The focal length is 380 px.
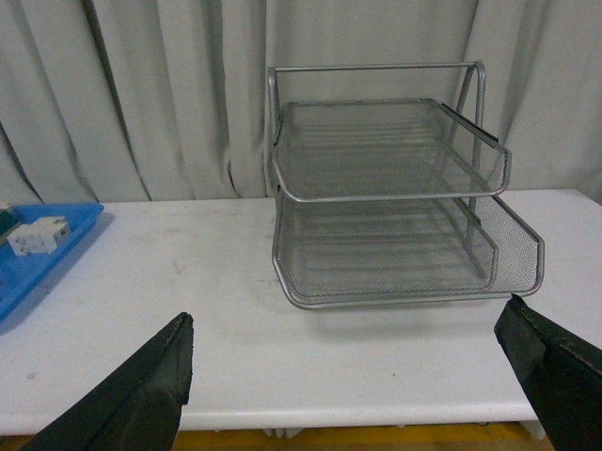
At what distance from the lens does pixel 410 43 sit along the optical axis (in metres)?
0.60

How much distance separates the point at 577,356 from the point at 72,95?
0.74 metres

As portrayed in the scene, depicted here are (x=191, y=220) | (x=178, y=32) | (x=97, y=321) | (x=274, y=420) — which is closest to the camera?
(x=274, y=420)

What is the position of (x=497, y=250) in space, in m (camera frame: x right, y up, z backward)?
(0.229, -0.024, -0.435)

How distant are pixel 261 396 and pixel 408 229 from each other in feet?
1.22

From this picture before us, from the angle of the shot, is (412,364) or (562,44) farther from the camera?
(562,44)

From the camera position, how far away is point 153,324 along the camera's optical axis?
466 mm

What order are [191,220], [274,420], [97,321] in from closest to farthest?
[274,420]
[97,321]
[191,220]

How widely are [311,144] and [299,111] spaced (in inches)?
2.56

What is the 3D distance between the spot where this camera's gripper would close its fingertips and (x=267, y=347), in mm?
353

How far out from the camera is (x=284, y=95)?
65.4 centimetres

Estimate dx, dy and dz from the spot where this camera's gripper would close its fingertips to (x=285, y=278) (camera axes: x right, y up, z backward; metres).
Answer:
(-0.023, -0.024, -0.256)

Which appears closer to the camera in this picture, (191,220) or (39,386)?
(39,386)

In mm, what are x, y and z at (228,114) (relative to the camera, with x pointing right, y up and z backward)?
(-124, 196, -631)

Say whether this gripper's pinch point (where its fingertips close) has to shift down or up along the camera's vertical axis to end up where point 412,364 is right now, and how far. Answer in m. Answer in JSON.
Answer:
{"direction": "down", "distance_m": 0.124}

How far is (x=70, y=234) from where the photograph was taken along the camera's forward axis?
1.944 feet

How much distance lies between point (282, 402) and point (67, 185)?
613 millimetres

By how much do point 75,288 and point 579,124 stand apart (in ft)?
2.84

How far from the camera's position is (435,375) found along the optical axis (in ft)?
1.29

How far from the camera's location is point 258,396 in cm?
37.8

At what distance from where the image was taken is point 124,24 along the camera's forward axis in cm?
56.8

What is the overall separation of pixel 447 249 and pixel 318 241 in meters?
0.20

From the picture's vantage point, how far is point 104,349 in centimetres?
43.6

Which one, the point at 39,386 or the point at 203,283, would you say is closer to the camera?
the point at 39,386

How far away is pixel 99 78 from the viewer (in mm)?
612

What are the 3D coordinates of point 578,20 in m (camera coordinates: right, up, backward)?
(0.412, 0.314, -0.555)

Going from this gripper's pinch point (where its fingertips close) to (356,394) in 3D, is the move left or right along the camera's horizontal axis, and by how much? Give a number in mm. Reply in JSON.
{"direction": "right", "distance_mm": 47}
